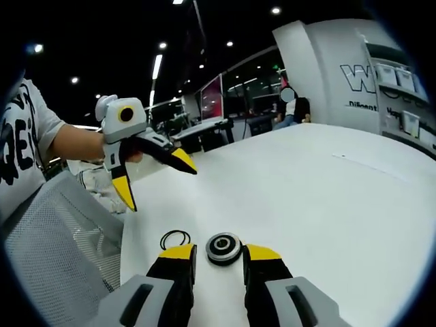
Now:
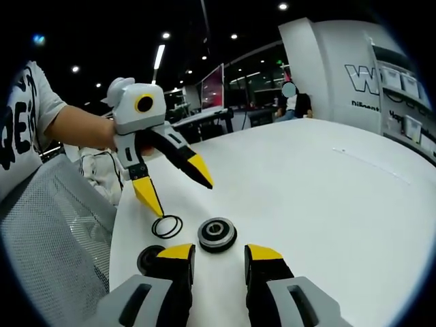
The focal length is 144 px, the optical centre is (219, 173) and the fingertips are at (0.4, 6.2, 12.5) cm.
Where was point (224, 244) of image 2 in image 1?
[230, 258]
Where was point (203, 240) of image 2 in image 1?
[211, 255]
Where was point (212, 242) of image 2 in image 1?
[220, 256]
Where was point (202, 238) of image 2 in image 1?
[210, 253]
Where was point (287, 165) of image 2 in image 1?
[288, 175]
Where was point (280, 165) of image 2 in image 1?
[281, 174]
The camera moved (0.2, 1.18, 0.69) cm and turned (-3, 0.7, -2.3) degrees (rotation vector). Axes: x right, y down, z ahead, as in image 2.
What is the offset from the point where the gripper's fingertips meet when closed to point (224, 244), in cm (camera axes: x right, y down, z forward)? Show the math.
Same point in image 1: (230, 258)
Lens distortion: too large to triangulate
Depth ≈ 13.6 cm
Right of the camera ≈ 0.5 cm
Down from the camera ≈ 7.4 cm
From the fingertips = (right, down, depth) - fingertips = (0.5, 7.4, 13.6) - (0.4, 6.2, 12.5) = (0.1, 1.2, 1.1) cm
Between the fingers? maybe
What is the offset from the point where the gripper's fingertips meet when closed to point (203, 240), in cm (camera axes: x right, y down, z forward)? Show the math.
Same point in image 1: (211, 255)
Lens distortion: too large to triangulate
Depth ≈ 14.1 cm
Right of the camera ≈ -1.7 cm
Down from the camera ≈ 7.2 cm
From the fingertips = (right, down, depth) - fingertips = (-1.7, 7.2, 14.1) - (0.4, 6.2, 12.5) = (-2.1, 1.0, 1.6) cm
Between the fingers? no
